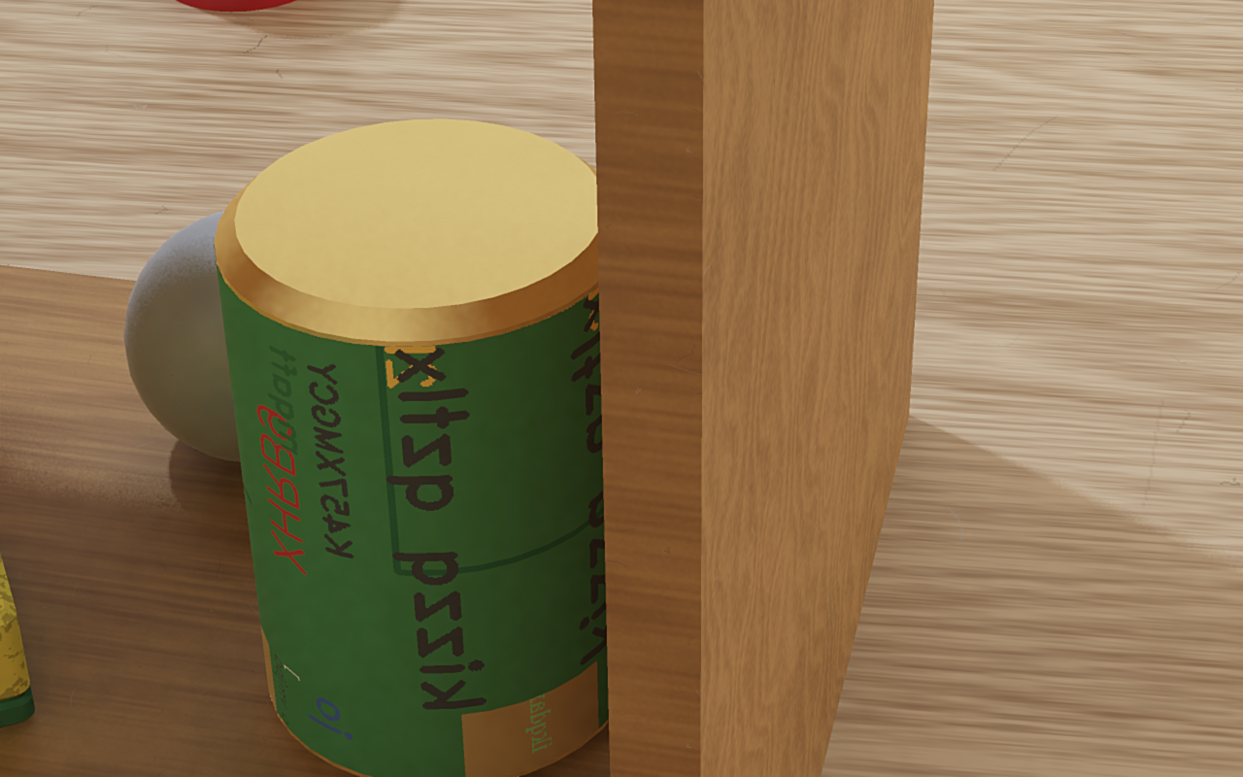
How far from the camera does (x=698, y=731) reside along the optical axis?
0.348 m

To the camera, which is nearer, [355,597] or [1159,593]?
[355,597]

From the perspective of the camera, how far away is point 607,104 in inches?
11.65

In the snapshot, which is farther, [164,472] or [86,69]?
[86,69]

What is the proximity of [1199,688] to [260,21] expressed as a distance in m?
0.390

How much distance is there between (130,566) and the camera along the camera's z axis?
0.549m

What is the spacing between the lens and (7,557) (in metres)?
0.553

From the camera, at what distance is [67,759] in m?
0.500

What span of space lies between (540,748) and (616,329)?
7.47 inches

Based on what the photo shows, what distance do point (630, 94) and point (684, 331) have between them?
0.032 m

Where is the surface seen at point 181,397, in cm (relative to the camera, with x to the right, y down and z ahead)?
(-9.5, 0.2, 55.0)

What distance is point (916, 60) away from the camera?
52.8cm

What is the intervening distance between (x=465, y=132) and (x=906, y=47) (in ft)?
0.302

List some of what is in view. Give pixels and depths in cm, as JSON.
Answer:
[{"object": "can", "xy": [423, 445], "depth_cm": 44.0}]

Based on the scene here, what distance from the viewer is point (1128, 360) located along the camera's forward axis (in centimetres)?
63.1

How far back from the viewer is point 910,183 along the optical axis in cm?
54.7

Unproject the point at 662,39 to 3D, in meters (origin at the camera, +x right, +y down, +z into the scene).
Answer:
(0.005, -0.040, 0.290)
